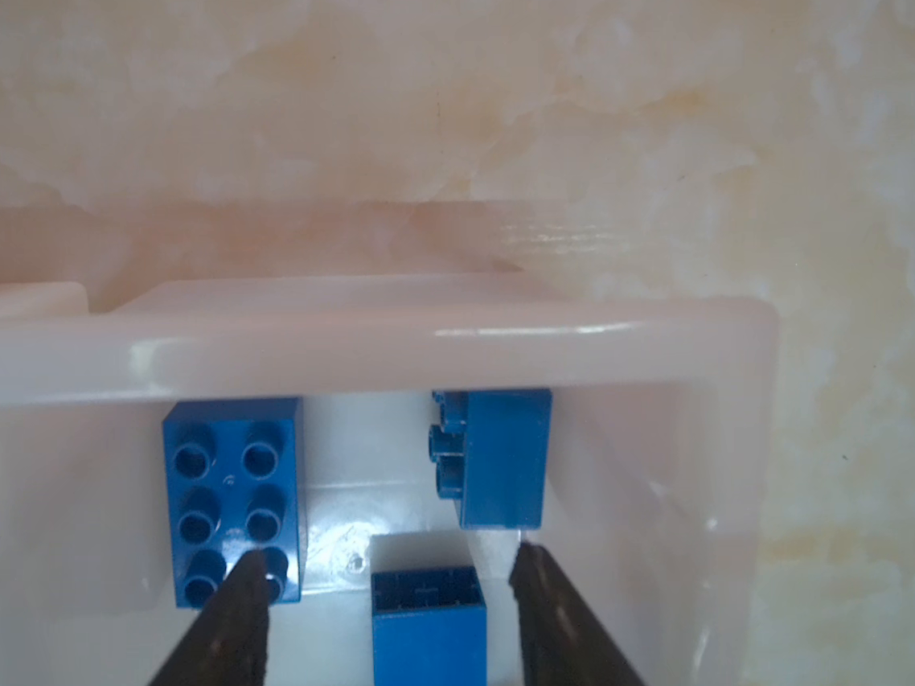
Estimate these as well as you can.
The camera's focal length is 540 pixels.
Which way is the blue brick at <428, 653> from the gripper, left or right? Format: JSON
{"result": "right"}

